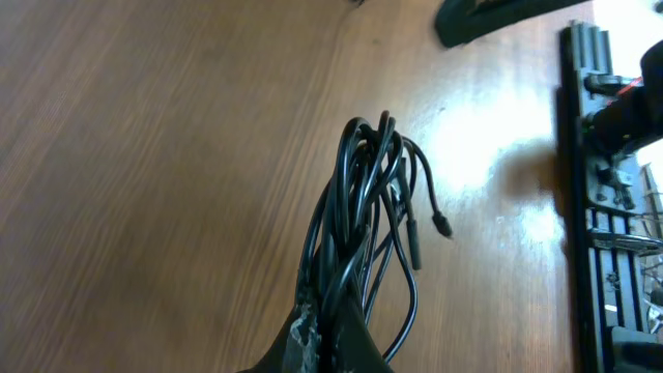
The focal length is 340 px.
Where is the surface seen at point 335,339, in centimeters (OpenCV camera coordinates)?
(0.1, 3.0, 6.7)

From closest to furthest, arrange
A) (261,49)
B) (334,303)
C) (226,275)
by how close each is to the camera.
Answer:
(334,303) < (226,275) < (261,49)

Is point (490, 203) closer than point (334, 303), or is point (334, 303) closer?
point (334, 303)

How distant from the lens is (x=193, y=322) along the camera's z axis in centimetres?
31.4

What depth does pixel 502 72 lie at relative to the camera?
0.472 metres

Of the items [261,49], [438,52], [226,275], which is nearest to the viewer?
[226,275]

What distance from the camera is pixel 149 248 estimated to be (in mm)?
332

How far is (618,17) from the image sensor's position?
0.544 meters

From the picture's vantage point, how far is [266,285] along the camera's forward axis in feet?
1.094

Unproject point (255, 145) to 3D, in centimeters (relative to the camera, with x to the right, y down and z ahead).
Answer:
(-8.8, -4.7, 38.4)

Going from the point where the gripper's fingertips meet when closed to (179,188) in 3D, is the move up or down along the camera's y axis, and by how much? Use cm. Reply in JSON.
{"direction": "up", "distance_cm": 3.3}

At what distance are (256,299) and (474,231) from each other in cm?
25.0

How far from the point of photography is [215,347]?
30.9 cm

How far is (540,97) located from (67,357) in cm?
61.4

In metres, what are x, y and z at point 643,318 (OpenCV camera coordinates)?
(0.327, 0.138, 0.350)

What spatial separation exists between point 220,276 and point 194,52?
277 mm

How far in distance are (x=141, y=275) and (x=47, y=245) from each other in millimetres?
95

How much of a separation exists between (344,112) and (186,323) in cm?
28.5

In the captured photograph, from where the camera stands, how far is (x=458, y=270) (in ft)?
1.192

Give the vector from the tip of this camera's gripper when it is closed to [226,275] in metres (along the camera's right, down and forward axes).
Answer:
(-0.104, 0.053, 0.237)

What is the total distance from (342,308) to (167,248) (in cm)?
30.5

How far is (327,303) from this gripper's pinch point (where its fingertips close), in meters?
0.015

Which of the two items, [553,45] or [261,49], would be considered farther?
[553,45]

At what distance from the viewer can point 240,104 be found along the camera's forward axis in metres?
0.400

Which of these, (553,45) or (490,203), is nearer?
(490,203)

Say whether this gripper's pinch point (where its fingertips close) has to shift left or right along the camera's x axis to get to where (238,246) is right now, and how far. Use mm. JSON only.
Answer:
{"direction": "left", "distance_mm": 94}

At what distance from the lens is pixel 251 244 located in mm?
345
